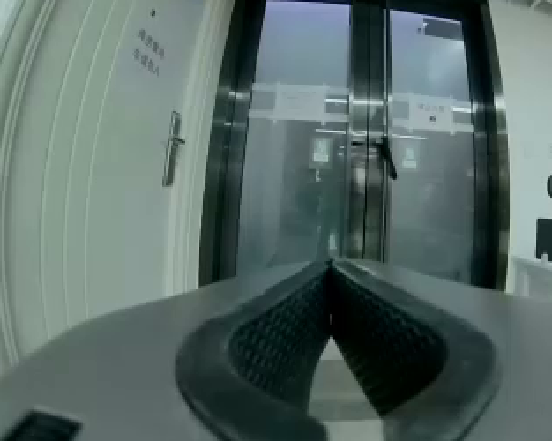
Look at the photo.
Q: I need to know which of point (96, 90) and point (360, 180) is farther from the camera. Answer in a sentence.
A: It would be point (360, 180).
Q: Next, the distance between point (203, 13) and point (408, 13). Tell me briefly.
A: roughly 55.0 in
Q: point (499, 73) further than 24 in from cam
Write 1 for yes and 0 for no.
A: 1
